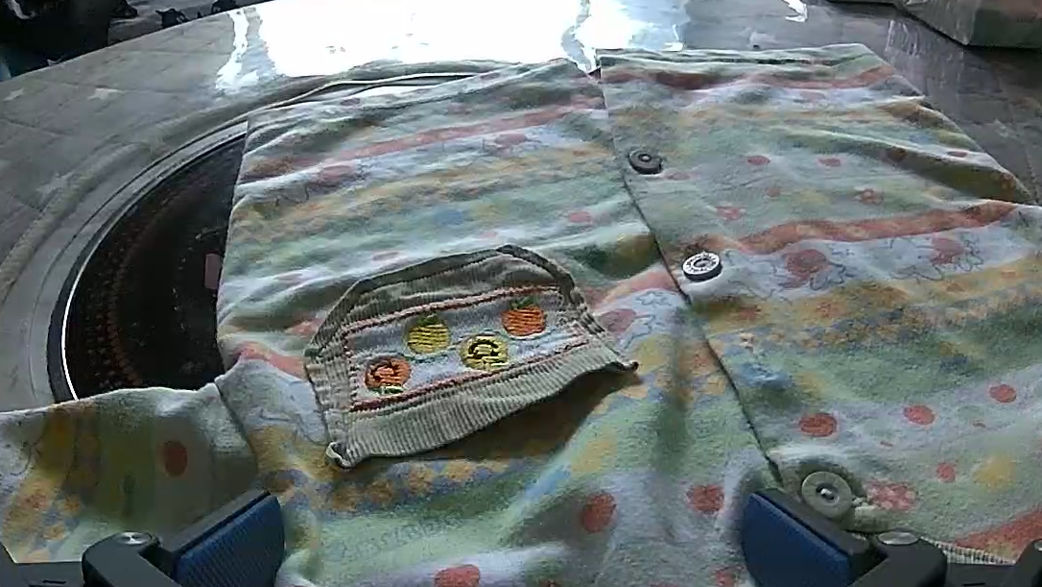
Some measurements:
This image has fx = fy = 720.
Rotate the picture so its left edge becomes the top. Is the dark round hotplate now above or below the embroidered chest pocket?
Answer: Above.
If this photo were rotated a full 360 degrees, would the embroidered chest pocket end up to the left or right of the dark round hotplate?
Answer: Right.
